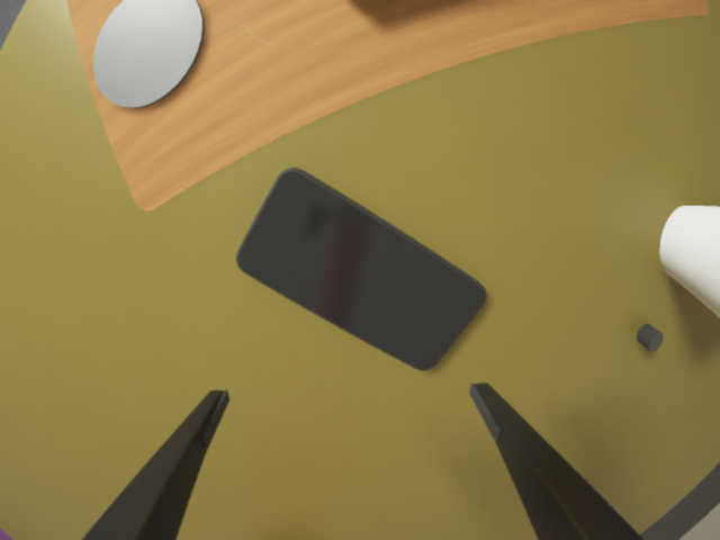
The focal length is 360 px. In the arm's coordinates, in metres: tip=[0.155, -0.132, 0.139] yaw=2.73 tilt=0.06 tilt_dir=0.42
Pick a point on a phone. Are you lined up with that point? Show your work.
Phone: at (358, 271)
Going straight down, the gripper lands at: (353, 277)
Gap right in the picture ~ 0.003 m
Gap up in the picture ~ 0.003 m
Picture right, in the arm's axes = (cos(yaw), sin(yaw)) = (cos(2.73), sin(2.73)) = (-0.916, 0.400)
Picture up, in the arm's axes = (-sin(yaw), cos(yaw)) = (-0.400, -0.916)
Move = gap right * picture right + gap up * picture up = 0.003 * (-0.916, 0.400) + 0.003 * (-0.400, -0.916) = (-0.004, -0.002) m
Goal = tip + move = (0.155, -0.132) + (-0.004, -0.002) = (0.151, -0.134) m
Distance to move = sqrt((-0.004)**2 + (-0.002)**2) = 0.004 m
Lined up (within 0.02 m)? 0.004 < 0.02, so yes
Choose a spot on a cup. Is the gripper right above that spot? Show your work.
Cup: at (694, 252)
Going straight down, the gripper lands at: (353, 277)
Gap right in the picture ~ 0.234 m
Gap up in the picture ~ 0.025 m
Picture right, in the arm's axes = (cos(yaw), sin(yaw)) = (cos(2.73), sin(2.73)) = (-0.916, 0.400)
Picture up, in the arm's axes = (-sin(yaw), cos(yaw)) = (-0.400, -0.916)
Move = gap right * picture right + gap up * picture up = 0.234 * (-0.916, 0.400) + 0.025 * (-0.400, -0.916) = (-0.224, 0.071) m
Goal = tip + move = (0.155, -0.132) + (-0.224, 0.071) = (-0.069, -0.061) m
Distance to move = sqrt((-0.224)**2 + 0.071**2) = 0.235 m
Lined up (within 0.02 m)? 0.235 >= 0.02, so no
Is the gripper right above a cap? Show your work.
Cap: at (649, 338)
Going straight down, the gripper lands at: (353, 277)
Gap right in the picture ~ 0.238 m
Gap up in the picture ~ -0.054 m
Picture right, in the arm's axes = (cos(yaw), sin(yaw)) = (cos(2.73), sin(2.73)) = (-0.916, 0.400)
Picture up, in the arm's axes = (-sin(yaw), cos(yaw)) = (-0.400, -0.916)
Move = gap right * picture right + gap up * picture up = 0.238 * (-0.916, 0.400) + (-0.054) * (-0.400, -0.916) = (-0.196, 0.145) m
Goal = tip + move = (0.155, -0.132) + (-0.196, 0.145) = (-0.041, 0.013) m
Distance to move = sqrt((-0.196)**2 + 0.145**2) = 0.244 m
Lined up (within 0.02 m)? 0.244 >= 0.02, so no
